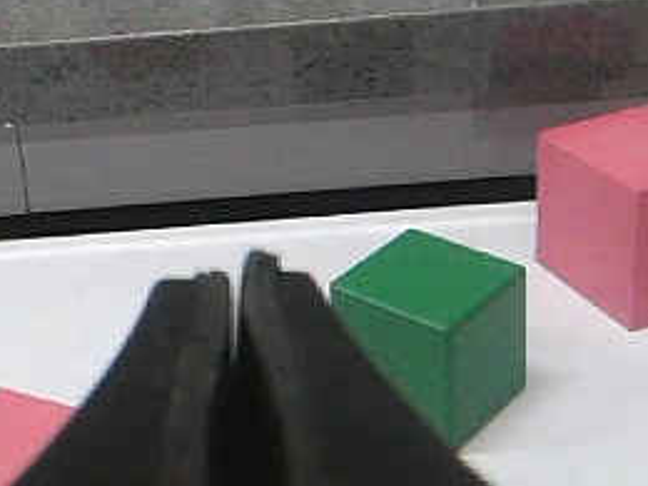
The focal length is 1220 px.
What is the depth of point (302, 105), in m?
0.537
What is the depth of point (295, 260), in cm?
52.0
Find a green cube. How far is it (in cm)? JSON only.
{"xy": [432, 307], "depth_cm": 39.0}
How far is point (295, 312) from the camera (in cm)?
11.1
